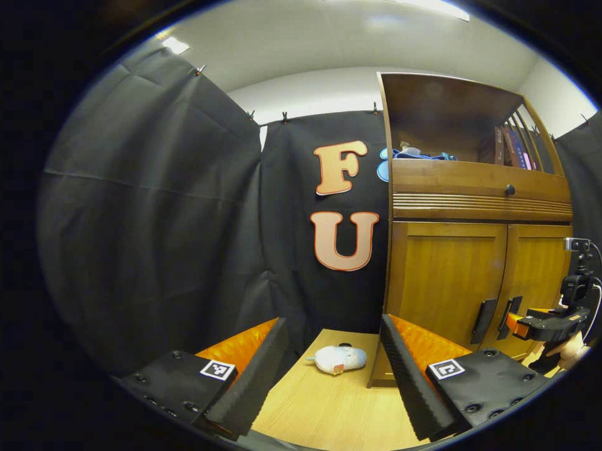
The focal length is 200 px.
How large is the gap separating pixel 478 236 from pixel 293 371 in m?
0.75

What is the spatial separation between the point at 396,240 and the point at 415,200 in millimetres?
104

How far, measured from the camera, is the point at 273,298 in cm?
98.9

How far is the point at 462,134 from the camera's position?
0.58 metres

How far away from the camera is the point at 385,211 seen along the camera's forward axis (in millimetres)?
847

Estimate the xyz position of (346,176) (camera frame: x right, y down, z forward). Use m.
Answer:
(0.221, -0.281, 0.954)

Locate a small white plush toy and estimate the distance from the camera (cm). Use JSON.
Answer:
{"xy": [338, 359], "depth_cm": 52.1}

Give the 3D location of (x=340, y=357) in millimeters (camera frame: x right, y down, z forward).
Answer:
(109, 508, 531)

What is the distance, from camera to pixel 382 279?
84.0cm

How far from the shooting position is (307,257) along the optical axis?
3.294 feet

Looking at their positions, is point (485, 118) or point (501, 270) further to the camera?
point (485, 118)

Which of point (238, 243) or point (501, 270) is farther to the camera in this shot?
point (238, 243)

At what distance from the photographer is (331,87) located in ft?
3.63

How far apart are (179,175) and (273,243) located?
0.60 meters

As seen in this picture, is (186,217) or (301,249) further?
(301,249)

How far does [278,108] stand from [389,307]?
1.51 m

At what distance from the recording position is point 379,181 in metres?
0.88

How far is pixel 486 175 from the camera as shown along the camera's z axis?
286mm

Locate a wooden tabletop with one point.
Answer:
(322, 406)
